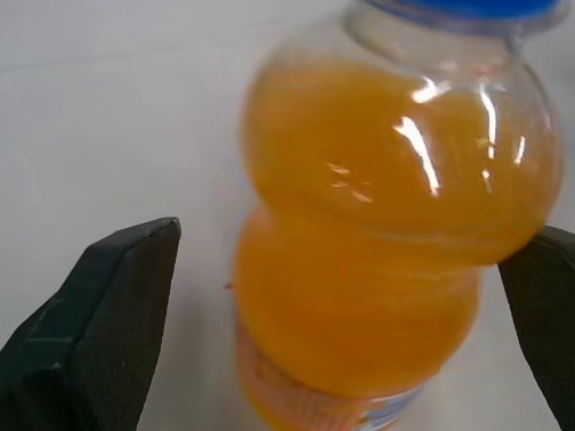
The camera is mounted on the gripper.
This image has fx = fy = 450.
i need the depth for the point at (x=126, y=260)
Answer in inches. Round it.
I'd estimate 3 in.

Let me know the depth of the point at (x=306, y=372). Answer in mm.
Maybe 98 mm.

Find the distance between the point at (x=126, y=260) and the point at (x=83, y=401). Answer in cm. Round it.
2 cm

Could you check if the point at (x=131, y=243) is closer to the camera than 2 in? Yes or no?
No.

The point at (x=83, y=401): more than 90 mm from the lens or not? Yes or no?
No.

